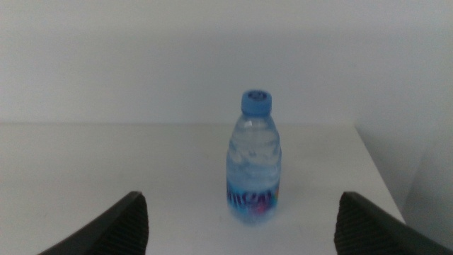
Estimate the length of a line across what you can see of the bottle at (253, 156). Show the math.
True span ≈ 6.3 cm
Opposite edges: (227, 155), (280, 158)
Apparent span = √((280 - 227)² + (158 - 155)²) = 53 px
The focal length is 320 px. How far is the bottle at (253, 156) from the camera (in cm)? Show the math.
Distance from the camera = focal length · true span / apparent span = 320 · 6.3 / 53 = 38.0 cm
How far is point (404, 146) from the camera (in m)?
0.63
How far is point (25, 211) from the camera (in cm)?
43.5
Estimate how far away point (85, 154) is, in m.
0.54
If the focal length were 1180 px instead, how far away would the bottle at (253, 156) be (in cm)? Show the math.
Distance from the camera = focal length · true span / apparent span = 1180 · 6.3 / 53 = 140.3 cm
